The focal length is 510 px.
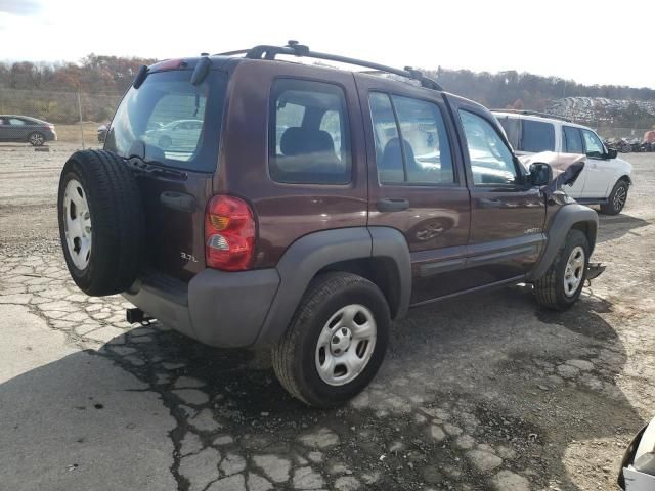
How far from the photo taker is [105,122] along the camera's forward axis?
27.2 meters

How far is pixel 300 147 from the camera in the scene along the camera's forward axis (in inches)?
108

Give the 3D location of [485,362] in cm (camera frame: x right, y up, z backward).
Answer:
(112, -83, -364)

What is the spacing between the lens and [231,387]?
10.3 feet

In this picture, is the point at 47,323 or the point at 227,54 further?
the point at 47,323

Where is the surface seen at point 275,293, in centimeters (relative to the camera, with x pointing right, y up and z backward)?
(-26, -24, -256)

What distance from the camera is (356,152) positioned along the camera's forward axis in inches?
115

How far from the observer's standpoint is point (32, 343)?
11.7 feet

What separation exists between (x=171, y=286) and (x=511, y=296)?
3678mm

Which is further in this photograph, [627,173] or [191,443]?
[627,173]

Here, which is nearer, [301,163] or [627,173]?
[301,163]

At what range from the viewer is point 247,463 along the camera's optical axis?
8.04 feet

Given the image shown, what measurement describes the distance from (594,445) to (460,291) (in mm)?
1336

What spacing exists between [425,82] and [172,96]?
174cm

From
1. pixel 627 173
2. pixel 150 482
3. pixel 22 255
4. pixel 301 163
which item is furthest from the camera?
pixel 627 173

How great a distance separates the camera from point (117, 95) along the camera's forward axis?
103 ft

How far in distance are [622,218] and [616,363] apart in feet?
25.6

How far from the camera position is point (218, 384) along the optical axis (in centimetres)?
316

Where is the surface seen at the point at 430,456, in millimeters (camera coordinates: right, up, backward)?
(514, -1056, -2568)

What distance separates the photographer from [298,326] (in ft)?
8.86

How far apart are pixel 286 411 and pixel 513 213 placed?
91.2 inches

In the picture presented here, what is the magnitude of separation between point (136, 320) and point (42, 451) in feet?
2.94

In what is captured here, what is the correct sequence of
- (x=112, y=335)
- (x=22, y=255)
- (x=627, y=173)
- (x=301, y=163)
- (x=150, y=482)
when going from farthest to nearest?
(x=627, y=173) > (x=22, y=255) > (x=112, y=335) > (x=301, y=163) > (x=150, y=482)
